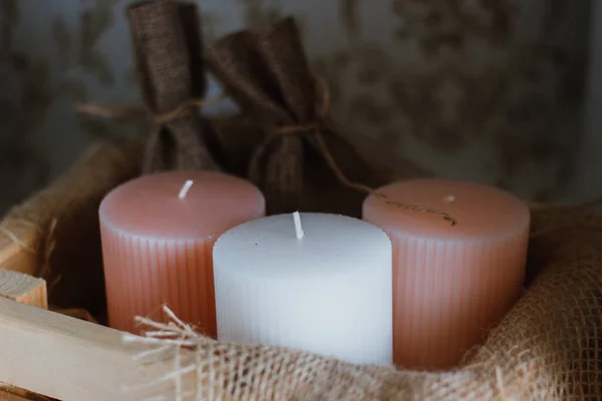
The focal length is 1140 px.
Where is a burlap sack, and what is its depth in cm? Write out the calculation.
Location: (291, 122)
Edge pixels: (241, 32), (341, 213)
Size in the image = √((341 - 241)² + (213 - 32)²) = 207 px
Physical size ≈ 10.4 cm
Depth = focal length · physical size / size in the image = 1140 · 10.4 / 207 = 57.3 cm
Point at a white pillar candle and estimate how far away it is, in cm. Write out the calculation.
Location: (307, 286)
Edge pixels: (215, 266), (391, 306)
Size in the image = √((391 - 215)² + (306 - 266)²) = 180 px
Physical size ≈ 7.0 cm
Depth = focal length · physical size / size in the image = 1140 · 7.0 / 180 = 44.3 cm
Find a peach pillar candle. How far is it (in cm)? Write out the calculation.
Location: (449, 266)
Edge pixels: (435, 368), (462, 181)
Size in the image = √((462 - 435)² + (368 - 181)²) = 189 px
Physical size ≈ 8.0 cm
Depth = focal length · physical size / size in the image = 1140 · 8.0 / 189 = 48.3 cm
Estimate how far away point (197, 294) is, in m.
0.484
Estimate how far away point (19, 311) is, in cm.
44.9
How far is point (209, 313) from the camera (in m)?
0.490
